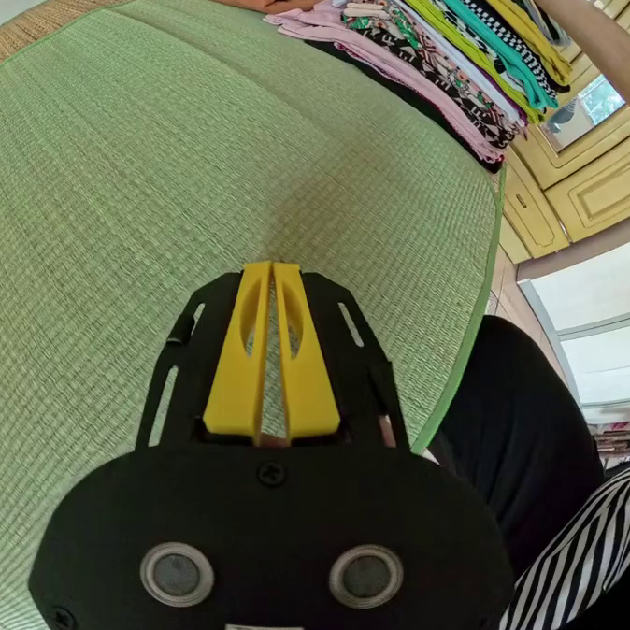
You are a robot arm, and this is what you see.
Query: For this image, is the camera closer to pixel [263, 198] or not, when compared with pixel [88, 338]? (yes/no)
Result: No
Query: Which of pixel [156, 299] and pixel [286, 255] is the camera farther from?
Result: Probably pixel [286, 255].
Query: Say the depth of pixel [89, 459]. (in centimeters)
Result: Around 10.1 centimetres.
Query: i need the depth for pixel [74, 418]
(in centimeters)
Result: About 10.3 centimetres.
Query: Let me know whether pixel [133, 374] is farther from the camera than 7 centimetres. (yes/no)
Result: Yes
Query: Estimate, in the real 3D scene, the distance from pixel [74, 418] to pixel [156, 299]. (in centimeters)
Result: It comes to 8.7 centimetres.
